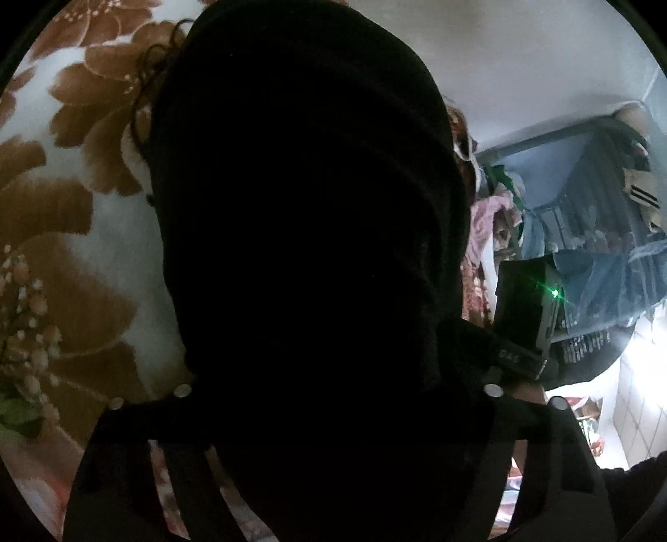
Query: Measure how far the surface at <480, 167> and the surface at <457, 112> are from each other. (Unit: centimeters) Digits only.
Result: 42.7
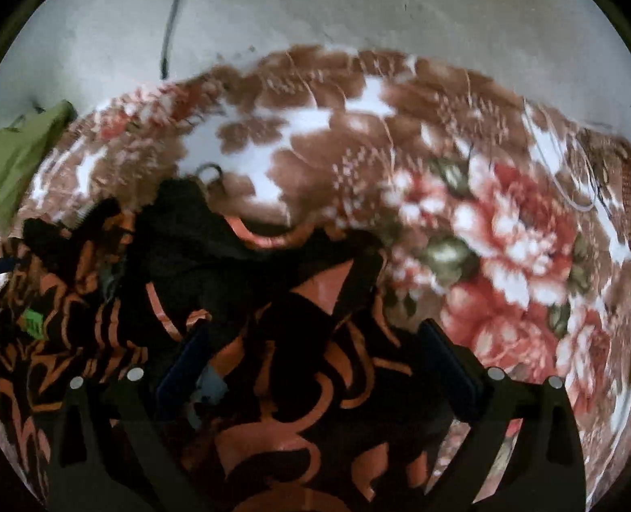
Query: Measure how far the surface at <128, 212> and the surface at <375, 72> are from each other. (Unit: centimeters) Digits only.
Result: 35.8
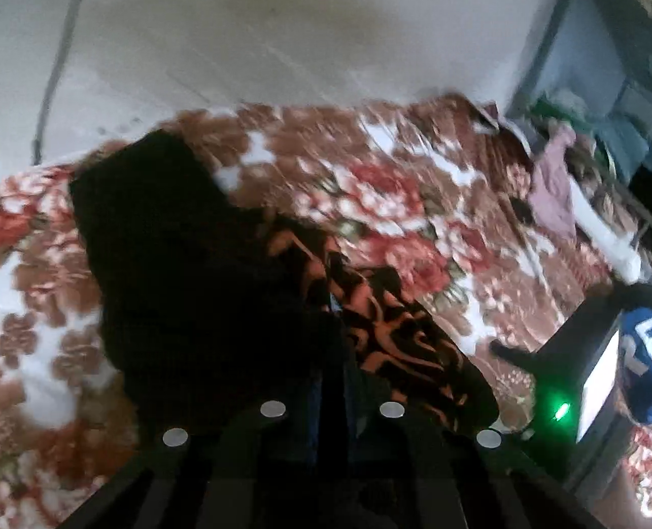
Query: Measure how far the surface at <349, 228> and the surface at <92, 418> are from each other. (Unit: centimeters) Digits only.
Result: 43.6
